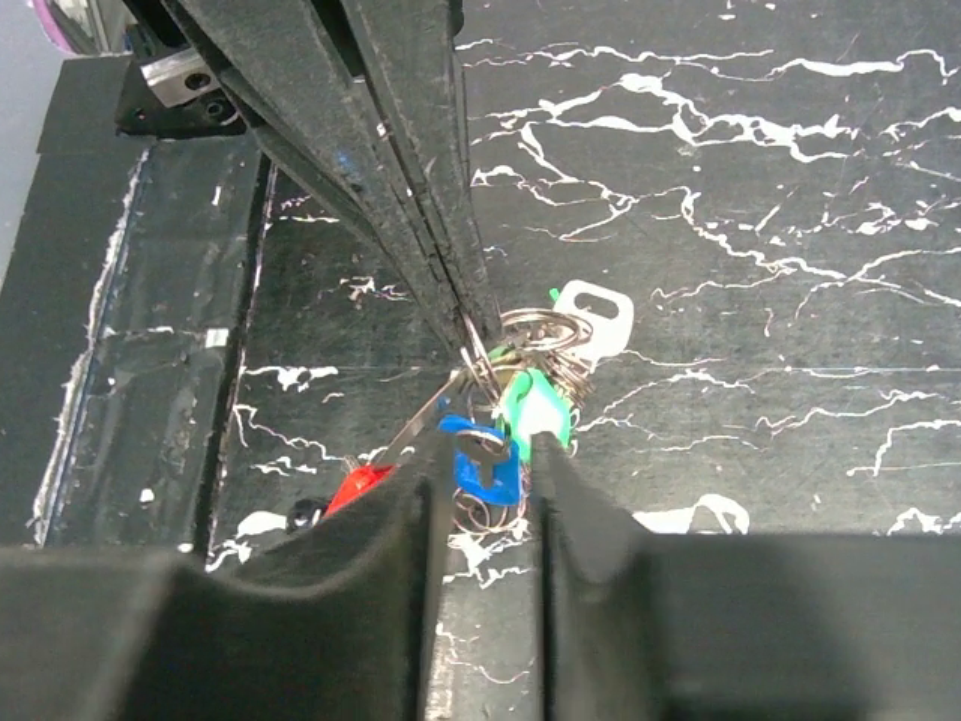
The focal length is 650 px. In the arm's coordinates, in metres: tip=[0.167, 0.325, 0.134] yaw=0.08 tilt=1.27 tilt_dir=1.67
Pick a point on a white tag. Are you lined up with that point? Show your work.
White tag: at (611, 329)
Spot straight below the gripper: (518, 526)
Gap right in the image ≈ 0.042 m
Gap up in the image ≈ 0.083 m
Image right, in the arm's axes = (cos(yaw), sin(yaw)) = (cos(0.08), sin(0.08)) = (0.997, 0.080)
Image up, in the arm's axes = (-sin(yaw), cos(yaw)) = (-0.080, 0.997)
Move = gap right * image right + gap up * image up = 0.042 * (0.997, 0.080) + 0.083 * (-0.080, 0.997) = (0.035, 0.086) m
Target = tip + move = (0.167, 0.325) + (0.035, 0.086) = (0.202, 0.411) m
Length of the move = sqrt(0.035^2 + 0.086^2) = 0.093 m
Lined up (within 0.02 m)? 0.093 >= 0.02, so no
